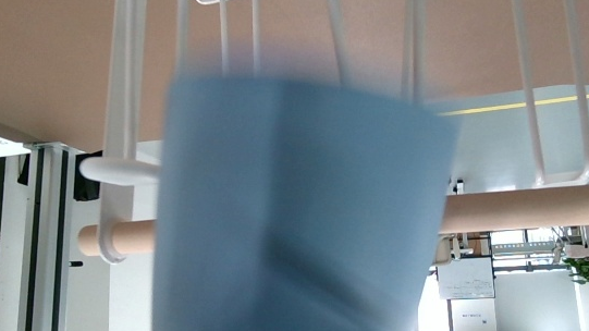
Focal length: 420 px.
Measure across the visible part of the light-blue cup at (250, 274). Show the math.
Actual span ~ 5.8 cm
Endpoints: (155, 266), (420, 290)
Span in the image = sqrt((420 - 155)**2 + (290 - 266)**2) = 266 px
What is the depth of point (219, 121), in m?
0.079
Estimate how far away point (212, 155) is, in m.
0.080
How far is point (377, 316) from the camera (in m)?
0.088
